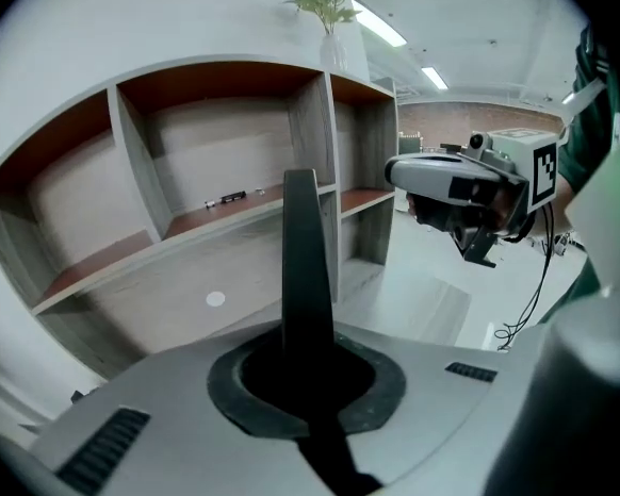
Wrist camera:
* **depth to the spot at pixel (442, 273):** 148.0 cm
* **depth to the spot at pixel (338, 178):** 30.2 cm
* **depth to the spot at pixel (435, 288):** 44.2 cm
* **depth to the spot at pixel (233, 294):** 40.4 cm
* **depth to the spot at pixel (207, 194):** 28.8 cm
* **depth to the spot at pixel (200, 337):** 39.3 cm
